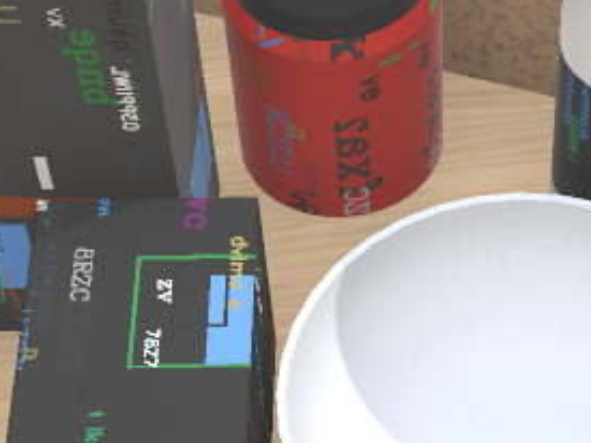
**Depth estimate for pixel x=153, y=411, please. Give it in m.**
Approx. 0.594 m.

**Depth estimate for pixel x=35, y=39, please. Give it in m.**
Approx. 0.592 m.

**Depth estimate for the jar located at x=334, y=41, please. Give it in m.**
Approx. 0.663 m.

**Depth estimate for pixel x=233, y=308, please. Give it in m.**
Approx. 0.615 m.

